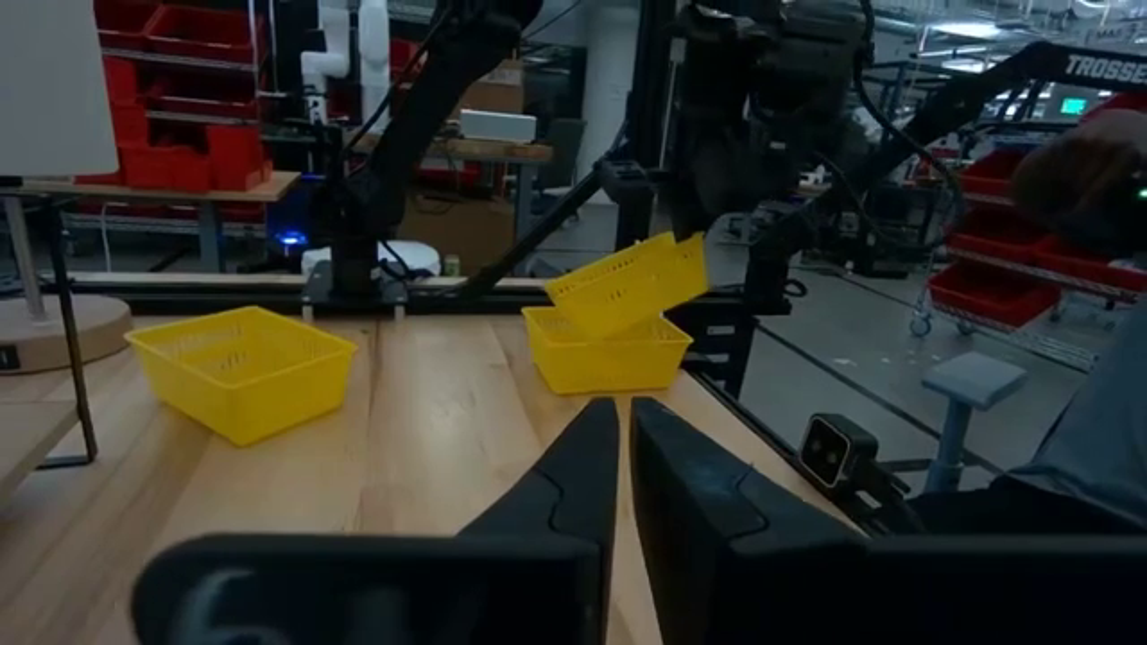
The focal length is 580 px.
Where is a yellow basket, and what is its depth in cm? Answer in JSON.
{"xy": [253, 355], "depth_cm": 55.1}
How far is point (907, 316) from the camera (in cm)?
377.7
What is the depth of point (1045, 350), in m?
2.965
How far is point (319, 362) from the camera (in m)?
0.456
